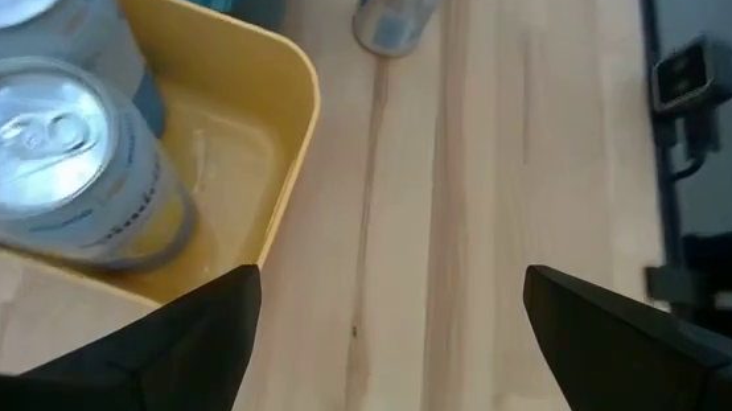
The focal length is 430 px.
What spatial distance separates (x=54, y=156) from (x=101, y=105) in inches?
0.90

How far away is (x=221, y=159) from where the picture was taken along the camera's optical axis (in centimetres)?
27.0

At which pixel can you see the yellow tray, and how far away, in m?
[287, 142], 0.269 m

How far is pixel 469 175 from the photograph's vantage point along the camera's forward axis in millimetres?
304

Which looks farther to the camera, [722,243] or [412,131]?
[722,243]

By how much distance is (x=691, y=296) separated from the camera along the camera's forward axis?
305 millimetres

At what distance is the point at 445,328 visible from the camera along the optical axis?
10.74 inches

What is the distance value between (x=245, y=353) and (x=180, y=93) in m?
0.22

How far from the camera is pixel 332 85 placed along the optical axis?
0.30 metres

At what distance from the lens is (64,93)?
0.14m

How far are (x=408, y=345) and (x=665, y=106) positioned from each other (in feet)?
0.90

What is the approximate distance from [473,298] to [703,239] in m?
0.20

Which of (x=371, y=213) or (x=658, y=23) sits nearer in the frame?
(x=371, y=213)

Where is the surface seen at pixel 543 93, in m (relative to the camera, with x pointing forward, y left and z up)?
(0.335, -0.139, 0.088)

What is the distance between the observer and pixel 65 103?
0.14 meters

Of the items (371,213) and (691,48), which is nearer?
(371,213)

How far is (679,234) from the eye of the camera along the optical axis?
327mm

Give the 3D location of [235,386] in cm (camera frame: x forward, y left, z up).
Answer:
(9.0, 2.8, -3.9)
